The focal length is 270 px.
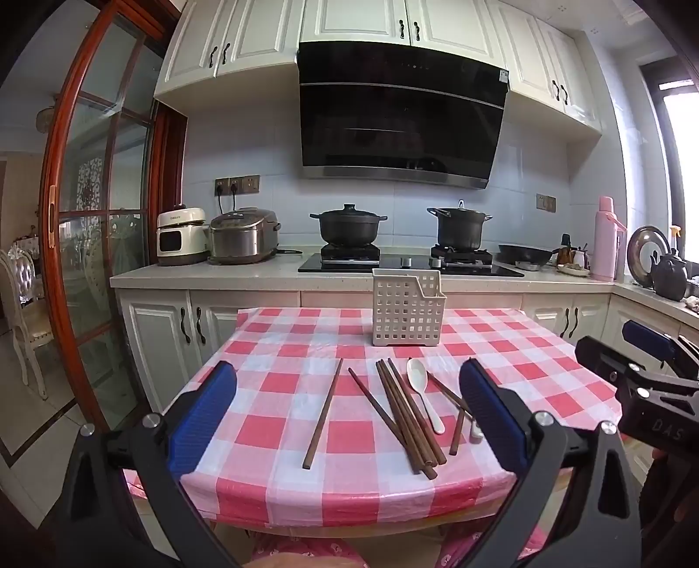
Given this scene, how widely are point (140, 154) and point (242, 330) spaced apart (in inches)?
49.42

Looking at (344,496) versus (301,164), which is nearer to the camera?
(344,496)

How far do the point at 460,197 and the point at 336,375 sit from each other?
1.211 meters

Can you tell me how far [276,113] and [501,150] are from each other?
125.0 cm

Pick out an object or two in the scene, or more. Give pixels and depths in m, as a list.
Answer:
- red-and-white checked table [283,428]: 0.301 m
- rice cooker [242,236]: 0.940 m
- white perforated holder [406,307]: 0.520 m
- counter [262,277]: 0.756 m

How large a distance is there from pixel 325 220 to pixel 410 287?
1.854ft

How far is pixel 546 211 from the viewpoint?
1.282 meters

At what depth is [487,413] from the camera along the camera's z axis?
84 millimetres

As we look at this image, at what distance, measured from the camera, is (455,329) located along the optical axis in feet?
2.063

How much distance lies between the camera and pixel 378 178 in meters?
1.257

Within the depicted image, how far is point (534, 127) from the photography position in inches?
43.86

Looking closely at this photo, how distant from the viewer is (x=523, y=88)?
0.790 metres

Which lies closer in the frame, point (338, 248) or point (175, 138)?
point (338, 248)

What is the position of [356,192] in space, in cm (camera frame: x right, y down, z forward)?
(3.8, -46.7, 127.6)

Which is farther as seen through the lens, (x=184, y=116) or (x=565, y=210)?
(x=565, y=210)

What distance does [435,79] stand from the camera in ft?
2.718

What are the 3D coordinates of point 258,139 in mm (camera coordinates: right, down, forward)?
(-465, -768, 1196)

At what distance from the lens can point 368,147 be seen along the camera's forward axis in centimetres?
107.5
